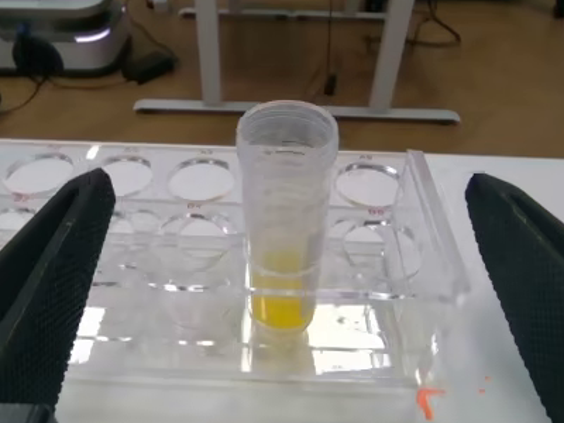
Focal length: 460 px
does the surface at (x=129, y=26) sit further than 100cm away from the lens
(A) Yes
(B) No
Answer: (A)
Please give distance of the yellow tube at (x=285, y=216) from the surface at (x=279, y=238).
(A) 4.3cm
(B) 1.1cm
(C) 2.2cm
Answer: (B)
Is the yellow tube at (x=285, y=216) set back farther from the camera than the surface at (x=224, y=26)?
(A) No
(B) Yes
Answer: (A)
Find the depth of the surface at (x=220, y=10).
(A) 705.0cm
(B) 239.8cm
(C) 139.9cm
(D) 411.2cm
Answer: (B)
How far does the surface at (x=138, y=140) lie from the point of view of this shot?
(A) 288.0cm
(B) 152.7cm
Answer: (B)
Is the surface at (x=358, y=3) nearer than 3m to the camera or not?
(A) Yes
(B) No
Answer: (A)
